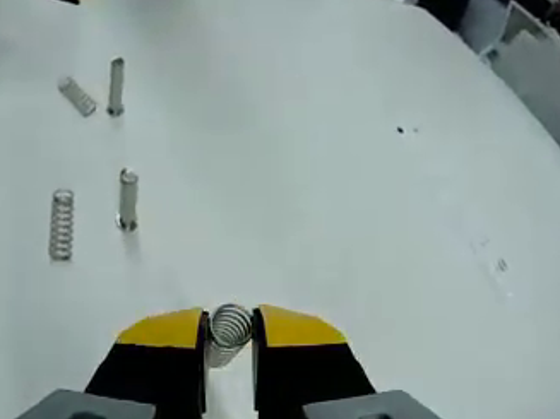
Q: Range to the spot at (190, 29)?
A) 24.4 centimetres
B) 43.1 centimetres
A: B
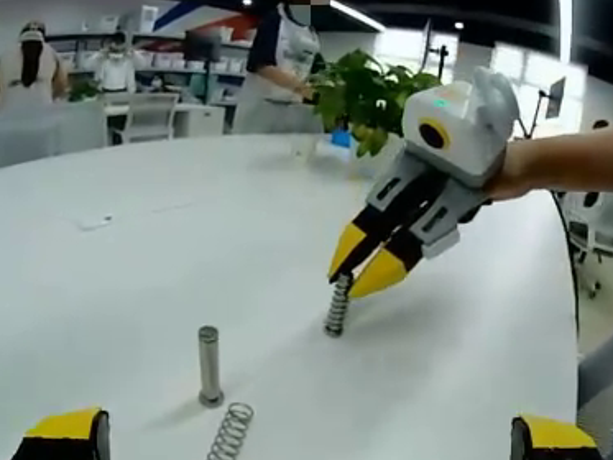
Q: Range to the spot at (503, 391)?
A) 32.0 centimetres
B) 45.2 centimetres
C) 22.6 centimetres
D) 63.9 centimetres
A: C
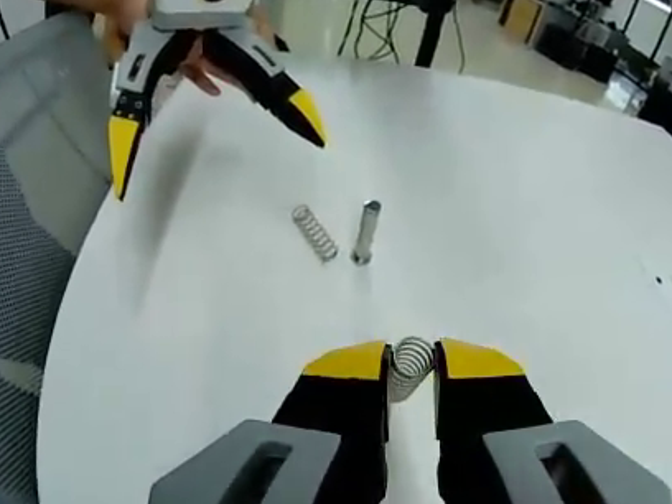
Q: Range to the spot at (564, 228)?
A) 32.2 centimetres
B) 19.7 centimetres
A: A
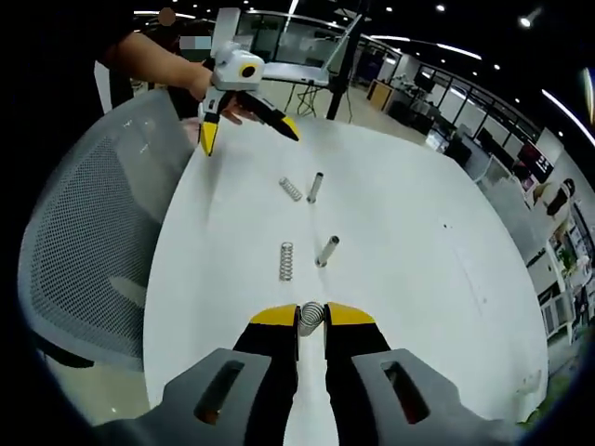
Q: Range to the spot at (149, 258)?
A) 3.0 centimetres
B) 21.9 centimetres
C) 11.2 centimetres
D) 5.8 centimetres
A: B
